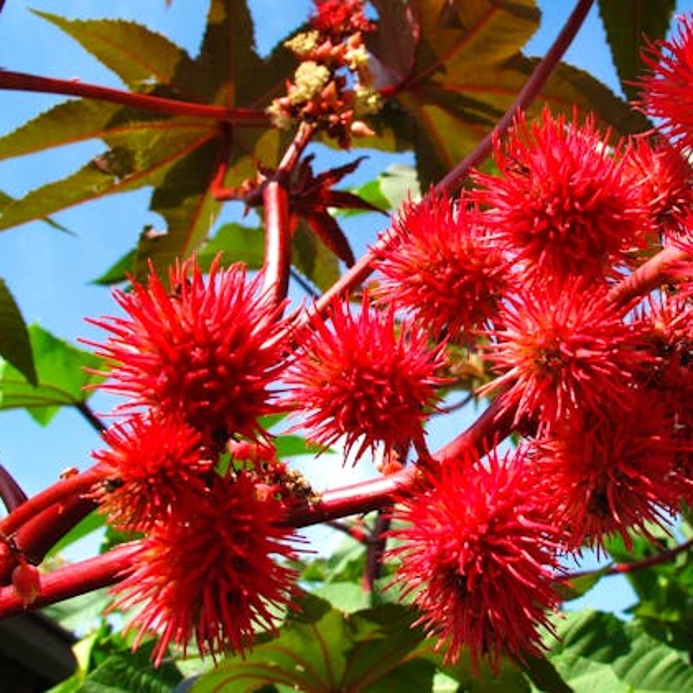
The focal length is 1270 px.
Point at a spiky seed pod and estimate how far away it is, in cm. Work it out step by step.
Pixel: (479, 557)
Opposite edges: (468, 460), (494, 670)
Span in pixels = sqrt((494 - 468)^2 + (670 - 460)^2) = 212 px
Real span ≈ 3.6 cm
Distance from the camera = focal length * real span / span in pixels = 1270 * 3.6 / 212 = 21.6 cm
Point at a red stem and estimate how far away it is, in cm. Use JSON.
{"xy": [116, 96], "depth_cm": 28.5}
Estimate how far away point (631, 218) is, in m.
0.223
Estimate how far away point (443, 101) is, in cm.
39.0
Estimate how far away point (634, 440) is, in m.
0.212
